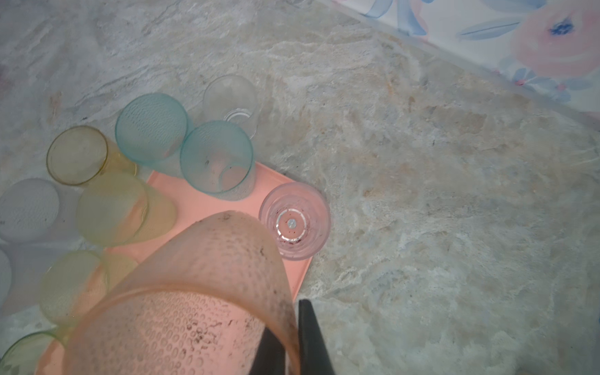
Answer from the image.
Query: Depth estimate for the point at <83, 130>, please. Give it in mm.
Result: 284 mm.
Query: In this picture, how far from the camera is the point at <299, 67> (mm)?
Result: 413 mm.
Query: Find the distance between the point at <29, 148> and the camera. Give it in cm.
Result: 34.9 cm.
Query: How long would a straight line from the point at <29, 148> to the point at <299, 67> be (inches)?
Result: 18.1 in.
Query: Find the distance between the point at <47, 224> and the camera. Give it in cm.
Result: 26.1 cm.
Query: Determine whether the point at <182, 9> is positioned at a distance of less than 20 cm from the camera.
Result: No.
